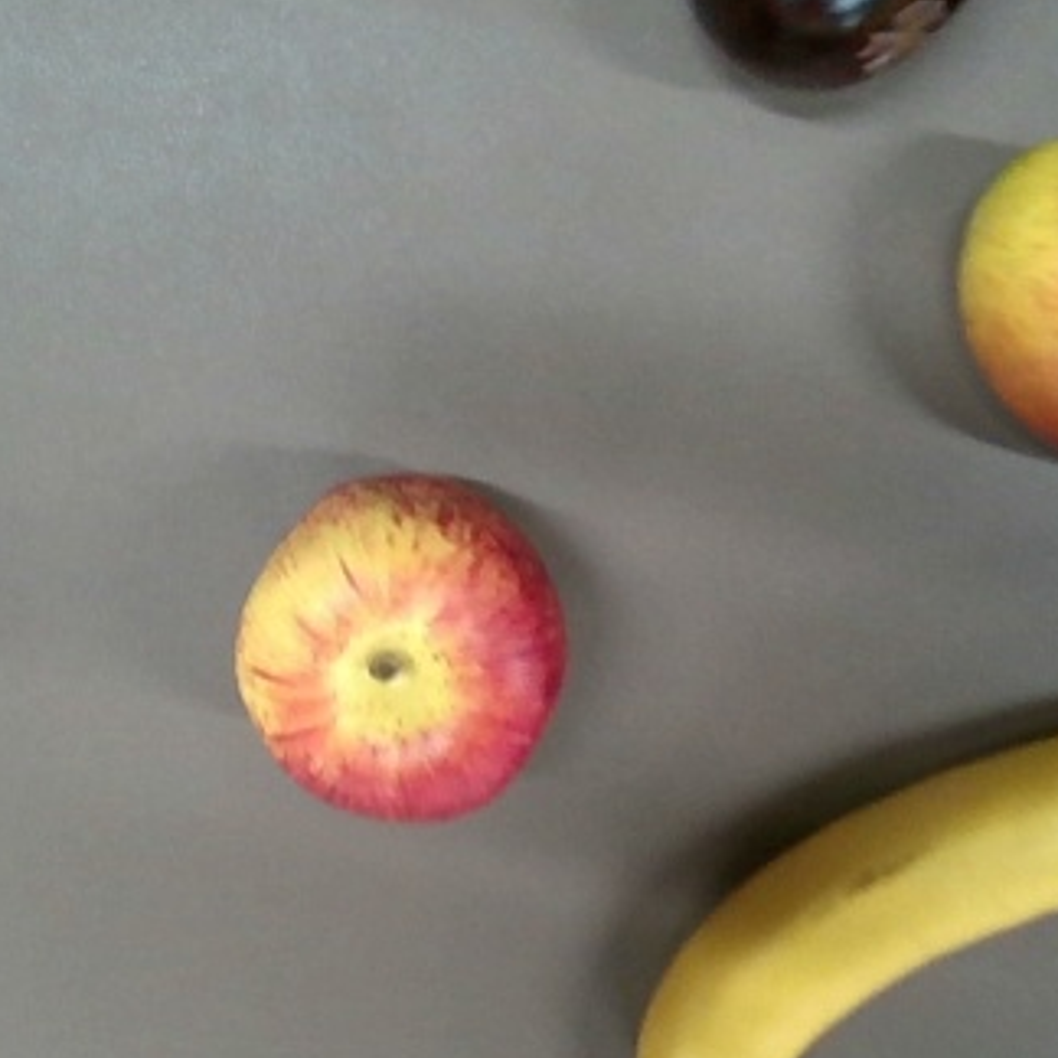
> After turning the image a quarter turn counterclockwise, would the banana sit below or above the apple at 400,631? Answer in JSON.
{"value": "above"}
> Which half of the photo could you skip when looking for the small dark glossy fruit at 814,4, right or left? Answer in JSON.
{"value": "left"}
> Sweeping a sheet leftward across the whole view, which ends up covered last: the small dark glossy fruit at 814,4 or the apple? Answer in JSON.
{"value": "the apple"}
